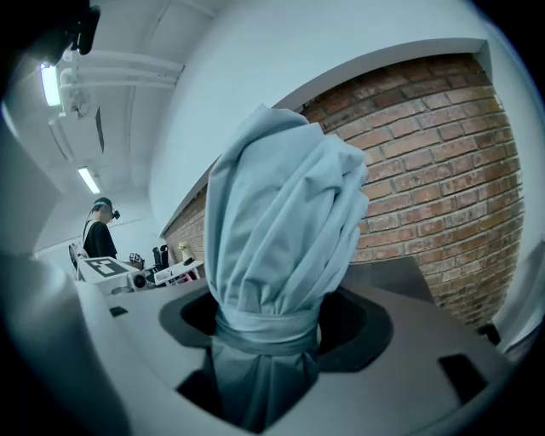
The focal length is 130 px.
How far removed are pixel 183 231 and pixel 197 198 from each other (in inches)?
35.06

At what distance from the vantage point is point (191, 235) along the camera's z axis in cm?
149.5

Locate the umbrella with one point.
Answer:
(282, 229)

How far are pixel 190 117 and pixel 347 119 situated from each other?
101.8 centimetres

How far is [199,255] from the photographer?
4.894ft

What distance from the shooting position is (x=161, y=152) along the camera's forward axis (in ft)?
4.322

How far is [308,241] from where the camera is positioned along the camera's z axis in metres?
0.079

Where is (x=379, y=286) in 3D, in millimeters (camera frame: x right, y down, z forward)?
(331, 222, 301)

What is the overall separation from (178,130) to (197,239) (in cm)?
117.4

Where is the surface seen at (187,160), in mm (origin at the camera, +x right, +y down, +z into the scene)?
(-647, -415, 829)

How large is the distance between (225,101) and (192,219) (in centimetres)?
126.0

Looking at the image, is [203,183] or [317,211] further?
[203,183]

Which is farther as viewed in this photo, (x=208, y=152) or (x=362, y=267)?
(x=208, y=152)

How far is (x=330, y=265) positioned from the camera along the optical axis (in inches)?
3.02

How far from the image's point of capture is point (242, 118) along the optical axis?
467 mm

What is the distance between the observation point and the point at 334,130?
40.9 cm

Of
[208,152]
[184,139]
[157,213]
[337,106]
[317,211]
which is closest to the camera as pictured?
[317,211]

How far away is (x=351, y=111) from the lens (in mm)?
353
